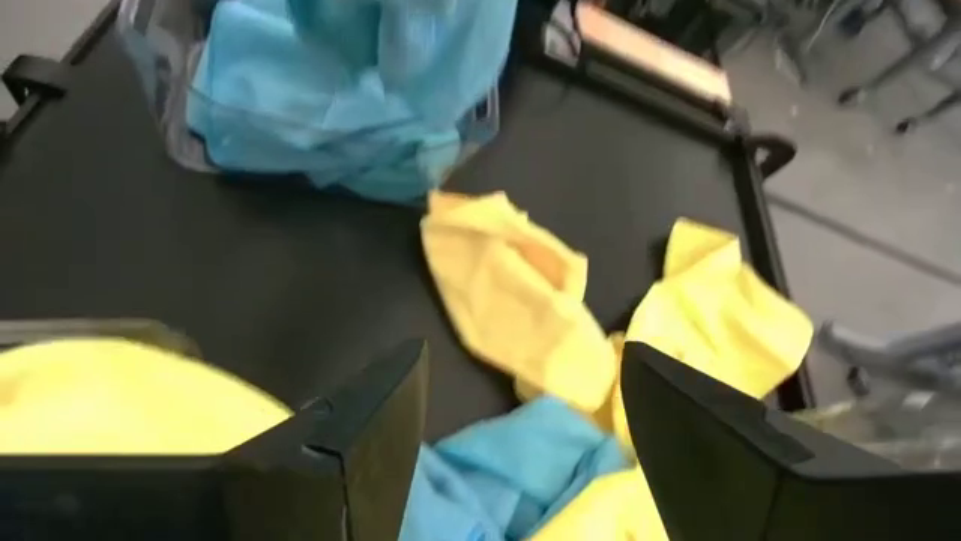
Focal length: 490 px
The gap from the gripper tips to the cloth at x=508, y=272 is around 0.264 m.
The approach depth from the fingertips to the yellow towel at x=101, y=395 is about 0.069 m.
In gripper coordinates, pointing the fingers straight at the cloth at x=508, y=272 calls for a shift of 0.008 m to the right and 0.074 m down.
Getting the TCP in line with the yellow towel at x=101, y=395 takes 0.166 m to the left and 0.059 m down.
